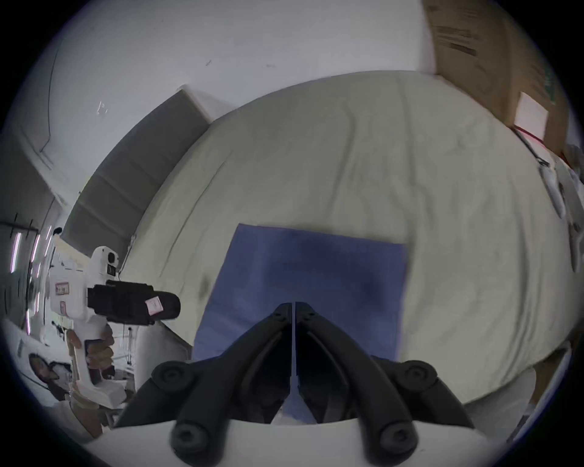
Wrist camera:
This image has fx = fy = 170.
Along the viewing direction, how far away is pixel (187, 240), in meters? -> about 0.346 meters
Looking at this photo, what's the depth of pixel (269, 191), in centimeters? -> about 31.2 centimeters
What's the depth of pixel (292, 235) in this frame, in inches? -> about 9.5 inches
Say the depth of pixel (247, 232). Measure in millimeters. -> about 281 millimeters
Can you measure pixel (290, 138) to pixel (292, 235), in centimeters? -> about 27.7 centimeters
